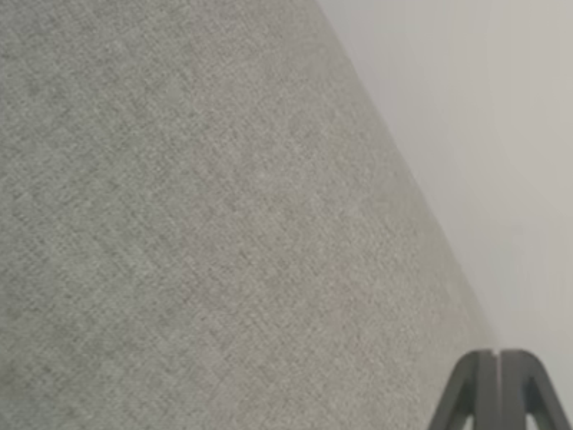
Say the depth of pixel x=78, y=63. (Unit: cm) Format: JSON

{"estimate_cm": 23.6}

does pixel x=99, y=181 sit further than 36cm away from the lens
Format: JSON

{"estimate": false}

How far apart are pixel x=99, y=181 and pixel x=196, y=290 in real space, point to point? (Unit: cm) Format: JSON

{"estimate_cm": 4.3}

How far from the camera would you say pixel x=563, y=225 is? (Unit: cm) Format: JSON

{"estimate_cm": 63.1}

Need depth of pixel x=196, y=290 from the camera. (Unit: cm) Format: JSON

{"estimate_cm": 23.7}

